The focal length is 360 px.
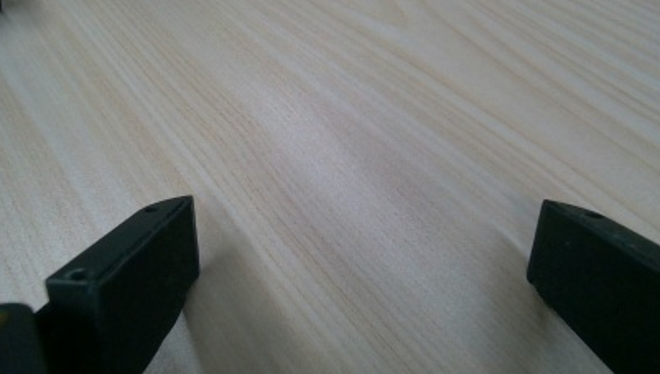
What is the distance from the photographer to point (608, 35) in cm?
14.2

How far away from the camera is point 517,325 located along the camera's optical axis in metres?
0.09

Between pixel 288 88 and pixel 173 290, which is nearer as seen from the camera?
pixel 173 290

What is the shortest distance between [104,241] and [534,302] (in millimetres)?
102

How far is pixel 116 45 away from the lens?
0.14m

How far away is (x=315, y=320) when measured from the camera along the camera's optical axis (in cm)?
9.3

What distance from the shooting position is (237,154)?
11.6 centimetres

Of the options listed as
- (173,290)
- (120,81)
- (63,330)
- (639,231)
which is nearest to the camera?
(63,330)

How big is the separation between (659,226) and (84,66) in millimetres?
201

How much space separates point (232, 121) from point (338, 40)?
2.11 inches

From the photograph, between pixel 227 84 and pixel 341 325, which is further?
pixel 227 84

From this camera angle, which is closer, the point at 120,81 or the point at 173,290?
the point at 173,290

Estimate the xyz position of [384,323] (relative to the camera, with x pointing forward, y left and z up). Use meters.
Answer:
(0.092, -0.014, -0.035)

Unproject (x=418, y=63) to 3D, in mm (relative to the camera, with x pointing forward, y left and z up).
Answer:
(134, -33, 46)

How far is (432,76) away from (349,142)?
0.04 metres

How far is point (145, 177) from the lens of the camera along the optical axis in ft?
0.37

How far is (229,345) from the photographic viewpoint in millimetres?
90

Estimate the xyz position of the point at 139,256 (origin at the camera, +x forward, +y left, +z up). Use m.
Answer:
(0.062, 0.033, -0.012)

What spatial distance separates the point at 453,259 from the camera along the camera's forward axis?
0.329 feet

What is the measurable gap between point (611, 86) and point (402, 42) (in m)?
0.08

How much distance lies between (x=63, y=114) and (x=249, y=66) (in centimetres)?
6.7

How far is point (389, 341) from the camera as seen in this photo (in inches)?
3.55

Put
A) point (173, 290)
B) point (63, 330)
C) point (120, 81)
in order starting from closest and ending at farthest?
1. point (63, 330)
2. point (173, 290)
3. point (120, 81)
